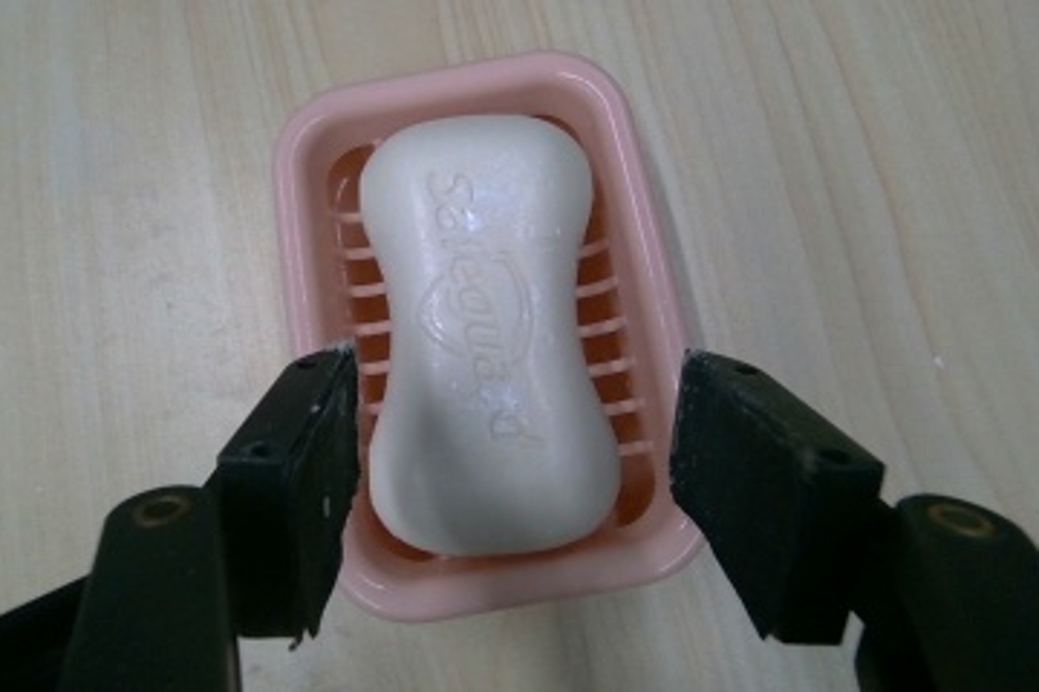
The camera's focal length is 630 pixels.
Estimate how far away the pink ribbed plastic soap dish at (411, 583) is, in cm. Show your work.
True span ~ 12.0 cm
Opposite edges: (439, 70), (535, 600)
Apparent span = sqrt((535 - 439)**2 + (600 - 70)**2) = 539 px
Depth = focal length * true span / apparent span = 630 * 12.0 / 539 = 14.0 cm
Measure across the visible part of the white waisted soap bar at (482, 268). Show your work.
True span ~ 9.0 cm
Opposite edges: (473, 116), (499, 550)
Apparent span = sqrt((499 - 473)**2 + (550 - 116)**2) = 435 px
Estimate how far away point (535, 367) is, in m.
0.120
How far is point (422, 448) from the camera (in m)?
0.121
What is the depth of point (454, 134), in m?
0.132
